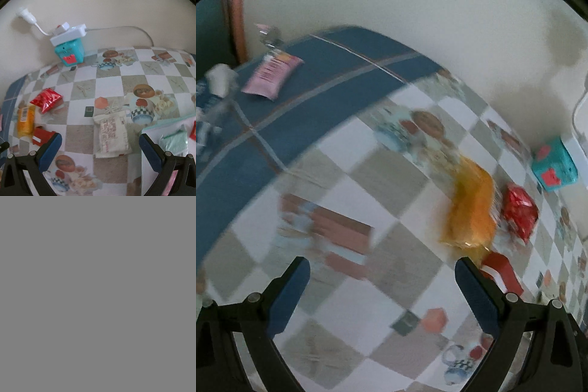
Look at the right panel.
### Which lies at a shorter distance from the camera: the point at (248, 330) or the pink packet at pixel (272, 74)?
The point at (248, 330).

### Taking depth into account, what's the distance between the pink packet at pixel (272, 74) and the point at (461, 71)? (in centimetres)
About 34.2 centimetres.

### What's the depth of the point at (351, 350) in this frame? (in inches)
About 4.7 inches.

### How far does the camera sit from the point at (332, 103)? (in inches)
About 7.9 inches.

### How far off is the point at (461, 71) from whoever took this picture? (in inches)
About 11.9 inches.

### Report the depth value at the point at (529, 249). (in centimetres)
About 21.6 centimetres.

